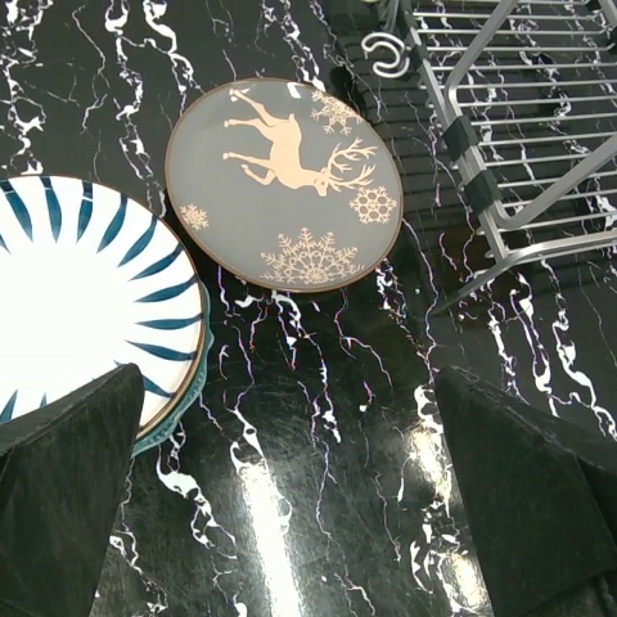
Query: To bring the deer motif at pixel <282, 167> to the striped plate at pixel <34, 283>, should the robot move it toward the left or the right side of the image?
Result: left
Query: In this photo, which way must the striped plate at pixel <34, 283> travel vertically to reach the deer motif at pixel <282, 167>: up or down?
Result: up
